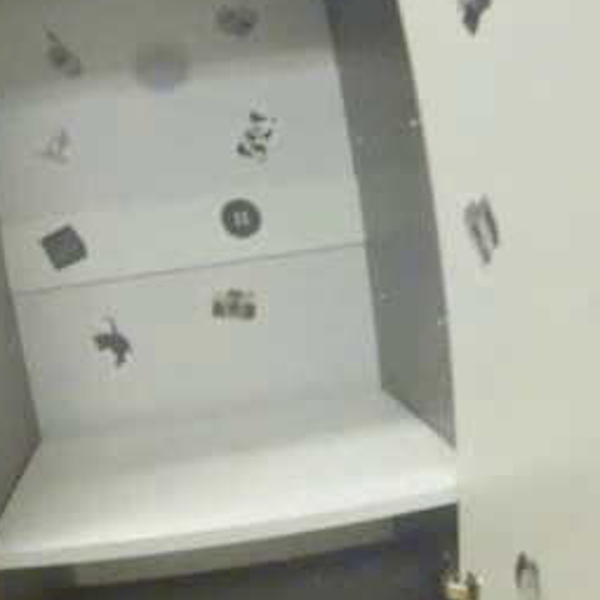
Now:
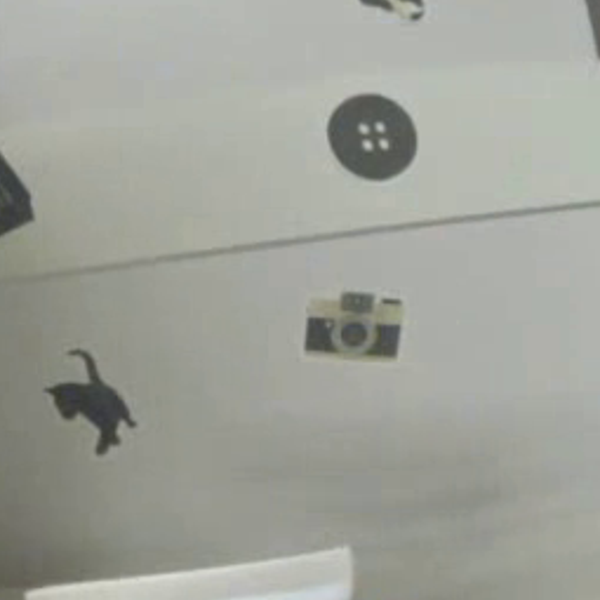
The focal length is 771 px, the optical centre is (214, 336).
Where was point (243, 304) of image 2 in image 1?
[183, 295]
